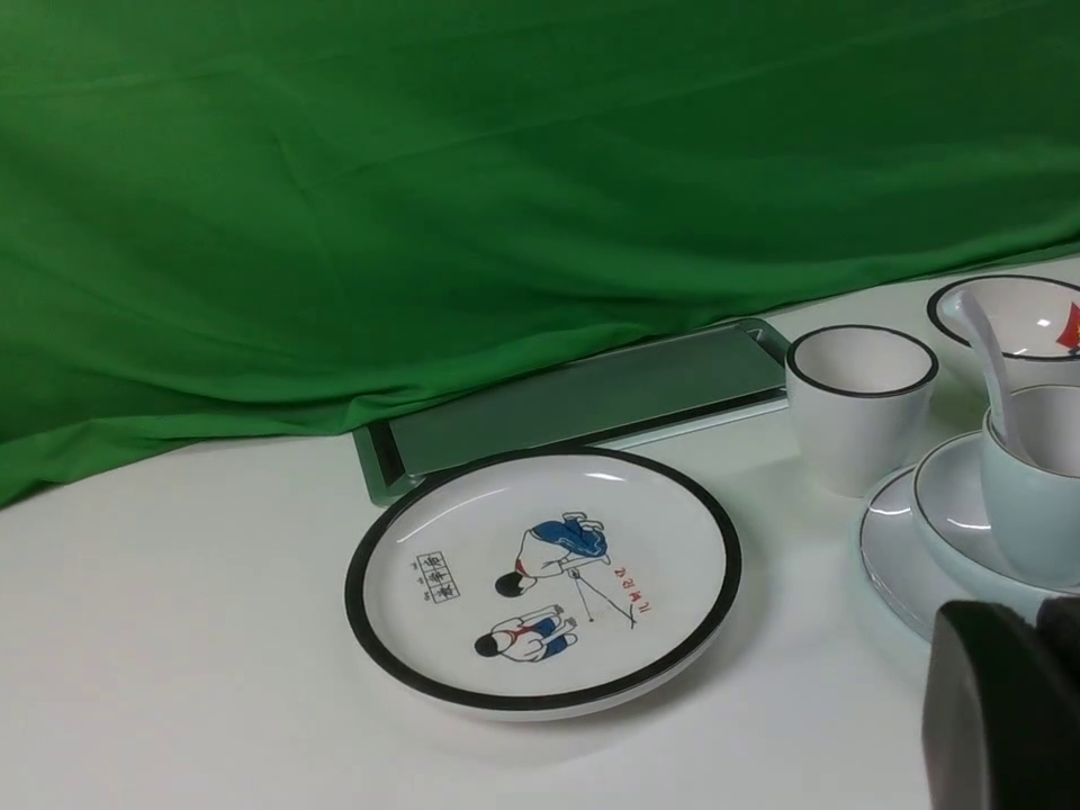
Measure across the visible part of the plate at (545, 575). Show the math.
True size ≈ 18.6 cm
Edge pixels: (345, 593), (740, 576)
Size in the image = √((740 - 345)² + (593 - 576)²) = 395 px
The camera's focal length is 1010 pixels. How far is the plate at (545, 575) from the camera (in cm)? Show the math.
Depth = focal length × true size / size in the image = 1010 × 18.6 / 395 = 47.6 cm
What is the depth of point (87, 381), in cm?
60.5
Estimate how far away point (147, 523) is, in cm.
57.1
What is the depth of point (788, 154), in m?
0.71
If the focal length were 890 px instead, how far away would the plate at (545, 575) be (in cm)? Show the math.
Depth = focal length × true size / size in the image = 890 × 18.6 / 395 = 41.9 cm
